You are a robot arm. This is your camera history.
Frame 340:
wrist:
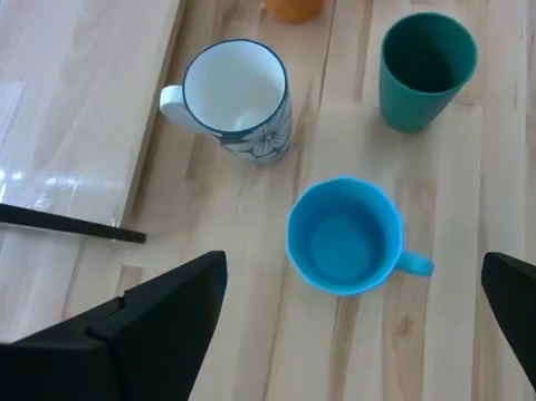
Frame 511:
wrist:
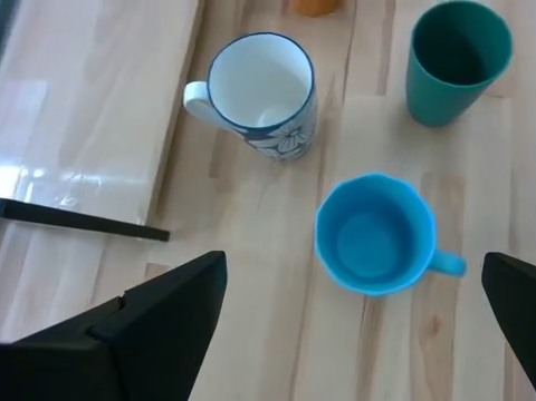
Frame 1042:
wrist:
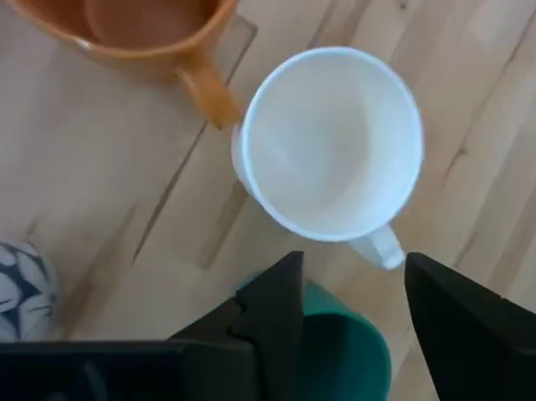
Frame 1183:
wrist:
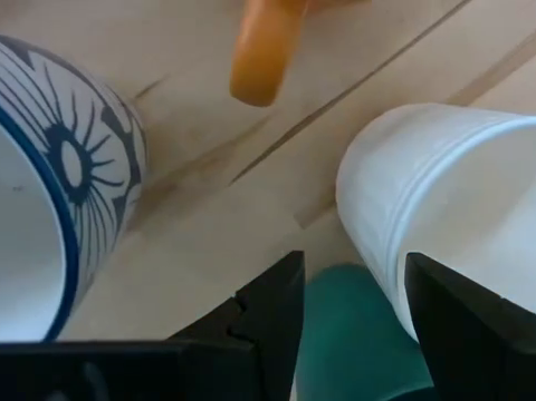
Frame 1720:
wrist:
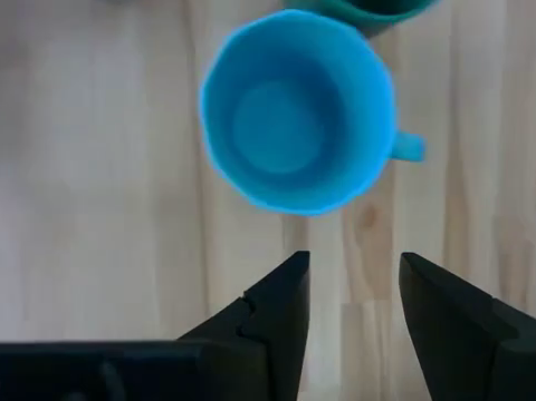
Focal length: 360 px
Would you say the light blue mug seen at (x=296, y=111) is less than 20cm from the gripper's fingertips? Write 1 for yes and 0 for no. 1
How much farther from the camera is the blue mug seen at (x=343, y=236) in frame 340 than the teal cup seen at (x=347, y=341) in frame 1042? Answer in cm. 15.1cm
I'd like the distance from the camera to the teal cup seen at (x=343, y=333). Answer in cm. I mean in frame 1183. about 15.6cm
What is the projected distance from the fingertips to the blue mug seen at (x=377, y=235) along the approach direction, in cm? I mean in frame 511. about 22.1cm
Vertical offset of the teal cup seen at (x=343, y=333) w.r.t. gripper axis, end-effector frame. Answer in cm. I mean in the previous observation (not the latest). down by 5.1cm
